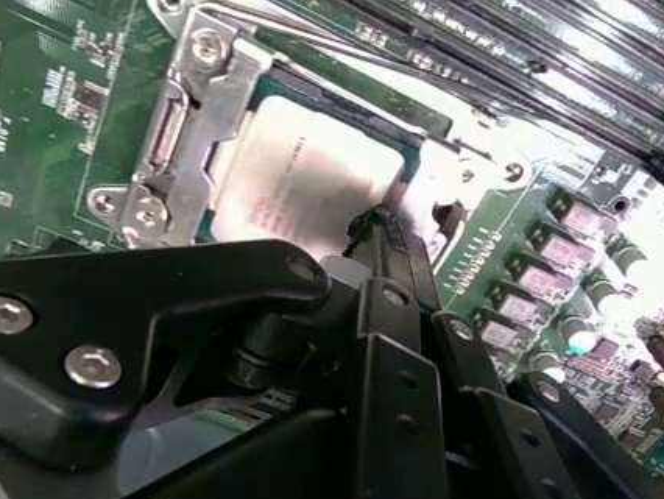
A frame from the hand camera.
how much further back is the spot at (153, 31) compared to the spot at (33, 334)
3.0 in
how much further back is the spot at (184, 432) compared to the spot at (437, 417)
4.5 in
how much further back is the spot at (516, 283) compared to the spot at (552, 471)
3.3 in
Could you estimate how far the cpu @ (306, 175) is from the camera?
6.1 in
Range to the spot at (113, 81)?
6.1 in
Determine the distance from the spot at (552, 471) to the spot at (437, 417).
0.7 in
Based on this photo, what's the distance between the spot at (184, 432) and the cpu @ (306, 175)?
4.0 in
